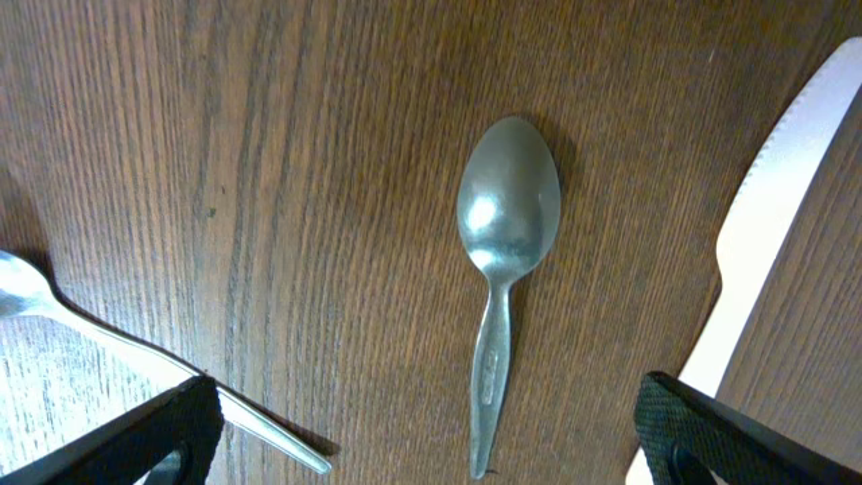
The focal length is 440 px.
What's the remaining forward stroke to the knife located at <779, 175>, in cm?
6.5 centimeters
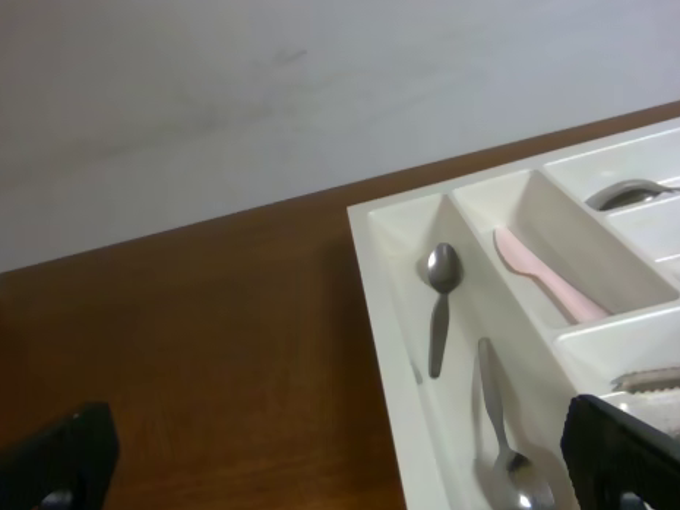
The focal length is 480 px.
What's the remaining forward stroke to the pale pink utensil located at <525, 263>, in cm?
26.5 centimeters
